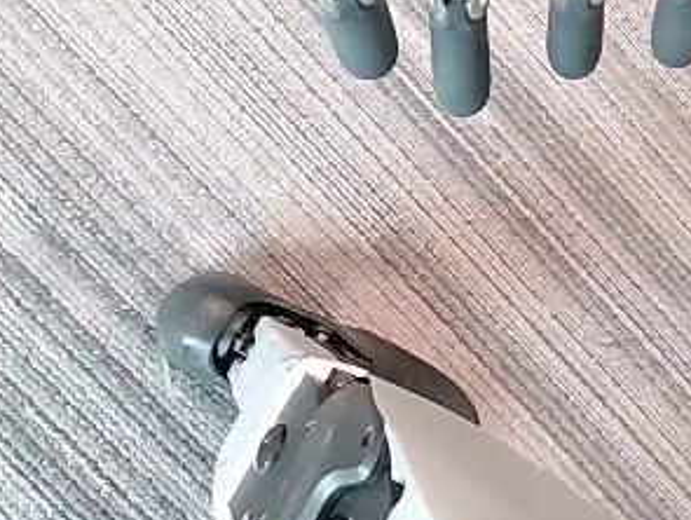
pixel <544, 481> or pixel <343, 195> farther away:
pixel <343, 195>
pixel <167, 155> range from camera:
0.454 m
nearer item, pixel <589, 471> vs pixel <507, 495>:
pixel <507, 495>
